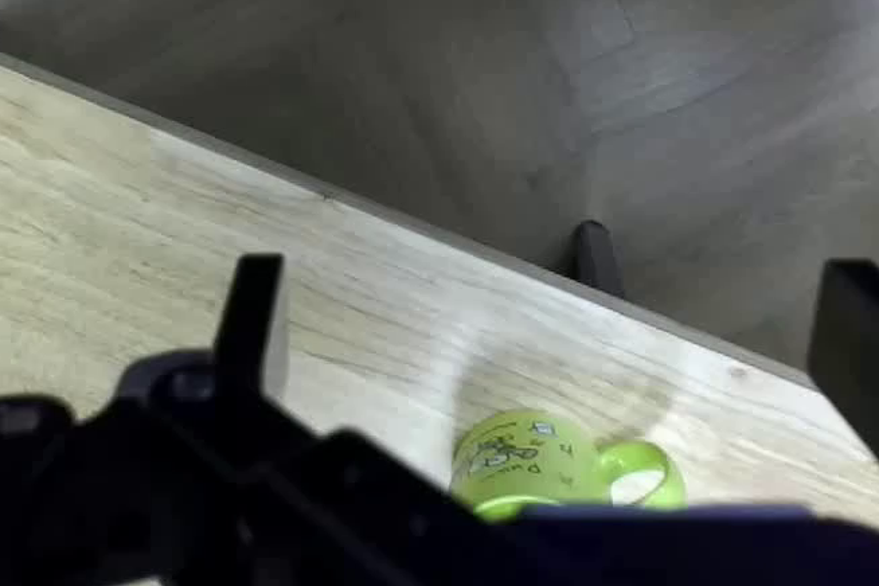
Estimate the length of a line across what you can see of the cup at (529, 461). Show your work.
Real size ≈ 10.6 cm
Edges: (452, 467), (666, 453)
Size in the image = sqrt((666 - 452)^2 + (467 - 453)^2) = 214 px
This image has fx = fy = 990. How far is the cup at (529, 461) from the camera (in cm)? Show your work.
Depth = focal length * real size / size in the image = 990 * 10.6 / 214 = 49.0 cm
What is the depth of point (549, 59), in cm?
118.7
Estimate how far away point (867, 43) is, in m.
1.121
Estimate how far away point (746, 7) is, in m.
1.138
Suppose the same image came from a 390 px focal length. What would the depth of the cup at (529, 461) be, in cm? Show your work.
Depth = focal length * real size / size in the image = 390 * 10.6 / 214 = 19.3 cm
